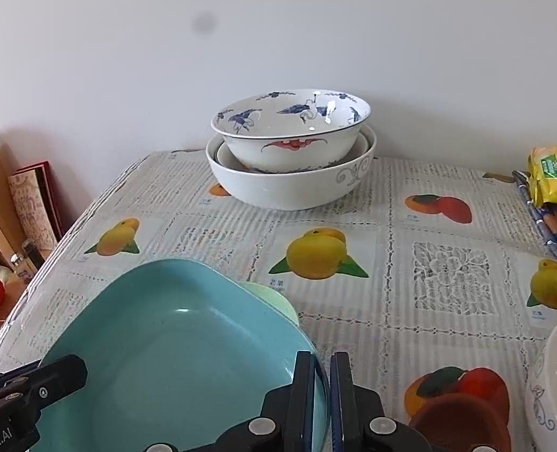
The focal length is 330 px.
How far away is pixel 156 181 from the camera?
0.476 m

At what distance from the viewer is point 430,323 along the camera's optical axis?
238 mm

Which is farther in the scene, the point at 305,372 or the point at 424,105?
the point at 424,105

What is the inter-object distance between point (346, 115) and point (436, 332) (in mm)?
285

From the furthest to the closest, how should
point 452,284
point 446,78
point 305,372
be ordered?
point 446,78, point 452,284, point 305,372

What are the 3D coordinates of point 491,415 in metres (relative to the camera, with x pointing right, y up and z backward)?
(0.129, -0.113, -0.146)

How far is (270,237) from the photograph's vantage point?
0.335 meters

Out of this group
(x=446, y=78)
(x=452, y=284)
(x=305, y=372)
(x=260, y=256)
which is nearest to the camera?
(x=305, y=372)

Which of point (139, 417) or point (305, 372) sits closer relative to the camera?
point (305, 372)

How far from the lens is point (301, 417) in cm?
7.4

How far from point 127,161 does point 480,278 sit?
0.609 m

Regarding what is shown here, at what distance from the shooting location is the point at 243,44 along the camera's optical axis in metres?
0.433

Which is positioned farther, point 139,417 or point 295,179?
point 295,179

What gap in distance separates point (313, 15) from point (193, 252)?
0.348 m

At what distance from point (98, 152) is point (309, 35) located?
0.454m

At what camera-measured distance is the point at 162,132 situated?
54.2 cm

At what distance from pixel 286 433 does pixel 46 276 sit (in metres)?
0.401

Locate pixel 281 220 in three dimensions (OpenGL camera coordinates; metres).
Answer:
(0.004, 0.007, -0.364)

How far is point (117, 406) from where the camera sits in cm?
13.9

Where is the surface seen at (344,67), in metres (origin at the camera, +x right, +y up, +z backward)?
(0.085, 0.227, -0.421)

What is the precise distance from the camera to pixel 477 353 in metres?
0.209

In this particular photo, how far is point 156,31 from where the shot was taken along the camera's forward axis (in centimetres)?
44.1

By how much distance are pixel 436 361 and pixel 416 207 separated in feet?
0.652
